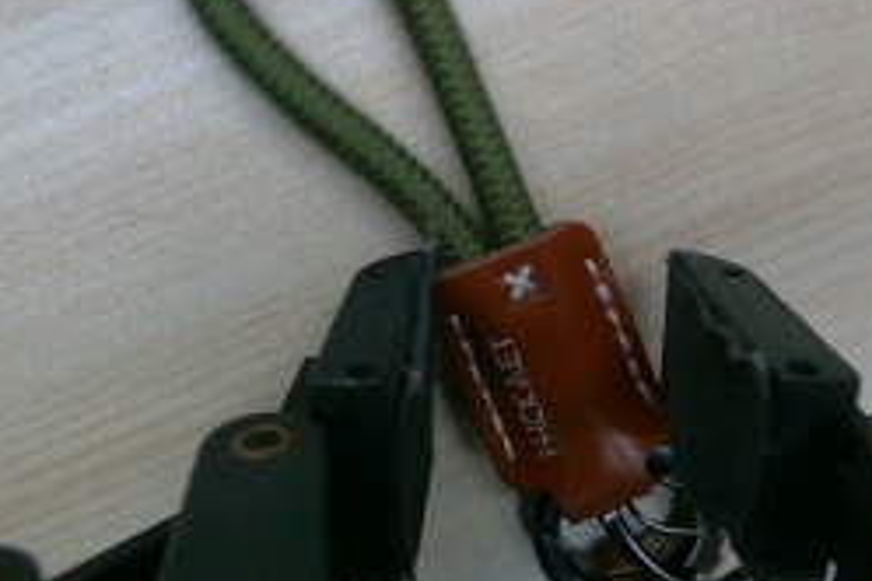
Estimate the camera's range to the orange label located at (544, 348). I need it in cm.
9.1 centimetres
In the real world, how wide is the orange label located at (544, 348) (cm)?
2.2 centimetres
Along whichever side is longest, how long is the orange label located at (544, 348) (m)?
0.035 metres
